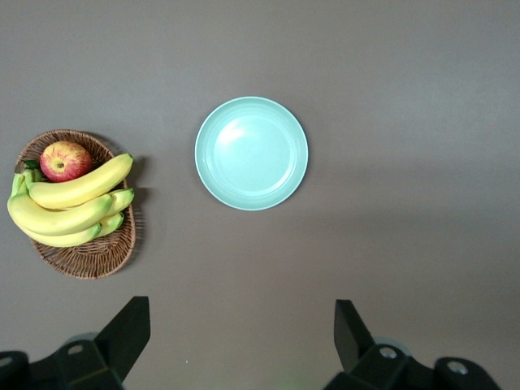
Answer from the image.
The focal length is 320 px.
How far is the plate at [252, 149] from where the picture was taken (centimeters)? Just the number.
56.9

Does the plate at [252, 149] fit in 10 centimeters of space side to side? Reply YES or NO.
NO.

